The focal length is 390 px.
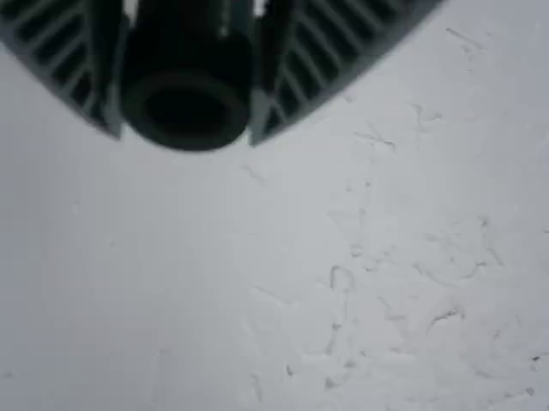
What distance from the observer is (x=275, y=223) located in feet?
0.730

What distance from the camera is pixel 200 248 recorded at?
23.2 cm

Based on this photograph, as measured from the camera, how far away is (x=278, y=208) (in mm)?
221

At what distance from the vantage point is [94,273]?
244 mm

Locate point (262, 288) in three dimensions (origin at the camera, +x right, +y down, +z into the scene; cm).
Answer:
(-1.2, 4.9, 22.9)

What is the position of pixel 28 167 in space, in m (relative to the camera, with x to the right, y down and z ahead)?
(-0.160, -0.024, 0.244)

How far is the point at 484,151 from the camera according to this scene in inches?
7.89

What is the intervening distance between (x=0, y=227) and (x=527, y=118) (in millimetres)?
316

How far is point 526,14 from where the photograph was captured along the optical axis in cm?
19.0

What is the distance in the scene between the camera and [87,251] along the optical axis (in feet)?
0.797

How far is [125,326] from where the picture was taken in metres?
0.245

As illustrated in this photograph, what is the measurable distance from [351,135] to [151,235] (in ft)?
0.436

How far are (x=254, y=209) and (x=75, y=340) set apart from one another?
0.484 feet

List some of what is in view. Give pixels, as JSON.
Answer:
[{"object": "black sleeve", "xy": [184, 106]}]

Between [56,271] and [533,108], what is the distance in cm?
29.1
